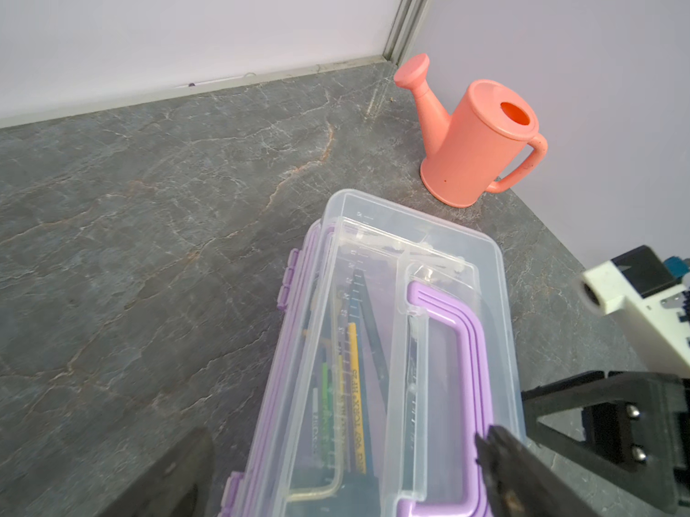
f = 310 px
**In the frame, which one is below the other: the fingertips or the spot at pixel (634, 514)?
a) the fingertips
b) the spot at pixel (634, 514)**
b) the spot at pixel (634, 514)

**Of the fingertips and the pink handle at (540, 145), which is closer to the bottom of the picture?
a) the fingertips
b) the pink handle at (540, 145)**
a) the fingertips

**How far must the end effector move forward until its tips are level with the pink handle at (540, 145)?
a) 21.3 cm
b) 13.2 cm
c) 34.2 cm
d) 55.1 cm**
c) 34.2 cm

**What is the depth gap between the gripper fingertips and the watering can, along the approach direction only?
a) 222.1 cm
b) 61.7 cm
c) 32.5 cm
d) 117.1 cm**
c) 32.5 cm

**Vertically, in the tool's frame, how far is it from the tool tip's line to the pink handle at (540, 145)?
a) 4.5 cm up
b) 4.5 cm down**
a) 4.5 cm up

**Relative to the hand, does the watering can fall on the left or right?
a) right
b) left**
a) right

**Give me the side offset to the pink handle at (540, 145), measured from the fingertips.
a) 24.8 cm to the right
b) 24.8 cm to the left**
a) 24.8 cm to the right

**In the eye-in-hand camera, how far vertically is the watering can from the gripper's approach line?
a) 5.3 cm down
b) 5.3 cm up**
b) 5.3 cm up

